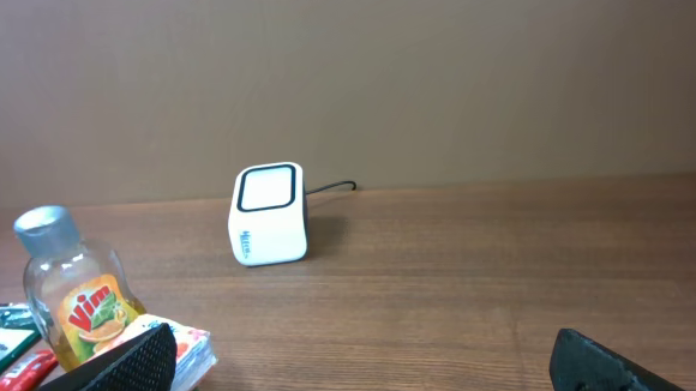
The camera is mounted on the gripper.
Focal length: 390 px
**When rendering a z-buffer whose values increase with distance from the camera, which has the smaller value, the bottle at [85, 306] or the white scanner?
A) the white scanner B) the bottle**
B) the bottle

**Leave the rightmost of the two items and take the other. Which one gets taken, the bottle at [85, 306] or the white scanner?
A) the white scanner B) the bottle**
B) the bottle

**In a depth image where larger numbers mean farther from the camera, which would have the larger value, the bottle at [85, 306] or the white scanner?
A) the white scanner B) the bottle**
A) the white scanner

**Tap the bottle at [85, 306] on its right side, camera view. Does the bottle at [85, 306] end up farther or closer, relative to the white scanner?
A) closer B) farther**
B) farther

